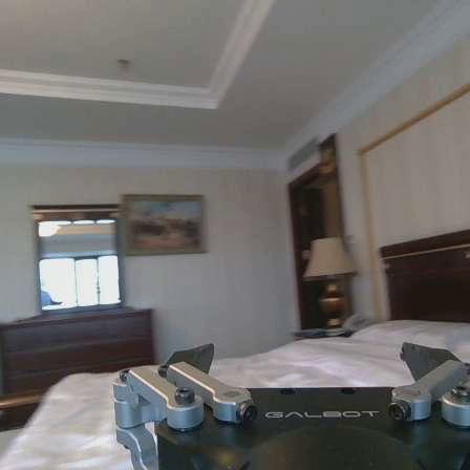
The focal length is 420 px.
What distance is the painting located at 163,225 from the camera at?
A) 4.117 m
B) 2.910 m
A

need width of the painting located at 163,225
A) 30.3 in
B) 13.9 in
A

